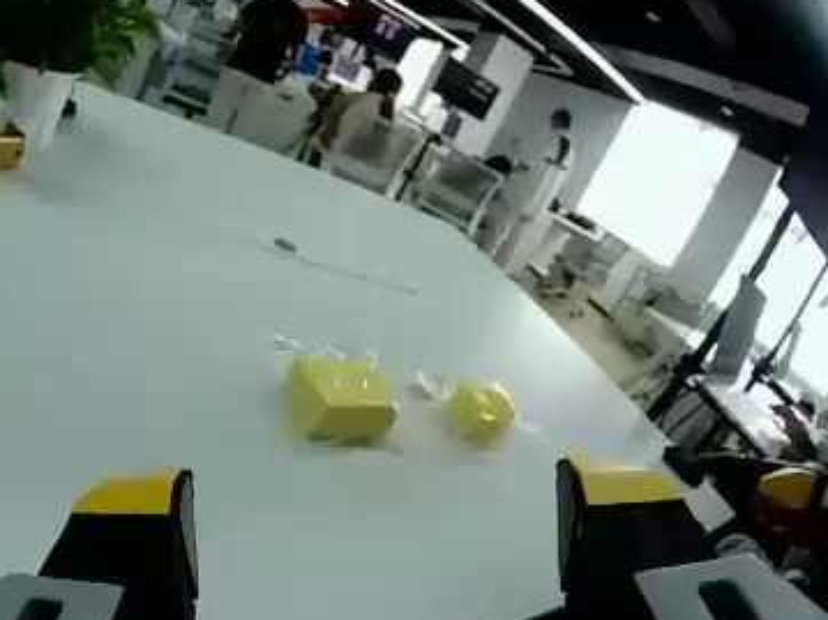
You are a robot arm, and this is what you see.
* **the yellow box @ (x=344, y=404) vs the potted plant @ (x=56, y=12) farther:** the potted plant
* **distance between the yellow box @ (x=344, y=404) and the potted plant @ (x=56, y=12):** 59 cm
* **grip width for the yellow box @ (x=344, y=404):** 10 cm
